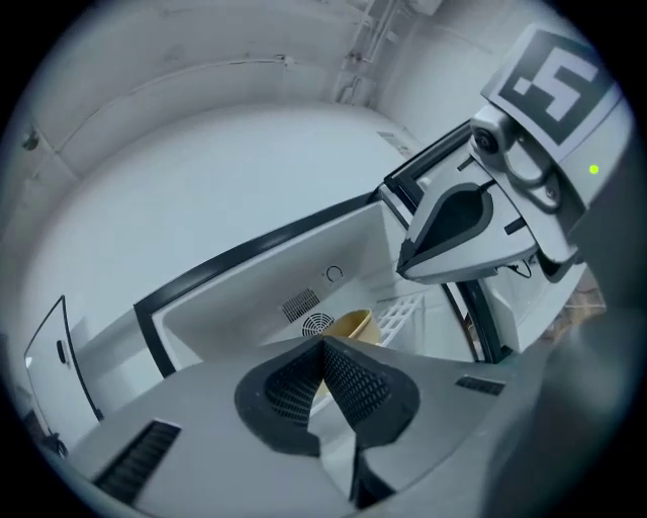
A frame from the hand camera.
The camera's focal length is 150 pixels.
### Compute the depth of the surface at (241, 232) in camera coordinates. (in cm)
Roughly 69.3 centimetres

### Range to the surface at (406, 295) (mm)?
Roughly 318 millimetres

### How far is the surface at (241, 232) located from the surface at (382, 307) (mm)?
Roughly 695 millimetres

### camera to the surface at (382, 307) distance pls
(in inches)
Roughly 14.8 inches

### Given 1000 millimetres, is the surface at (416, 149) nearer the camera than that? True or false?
False

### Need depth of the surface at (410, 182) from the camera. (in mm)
Roughly 223 millimetres

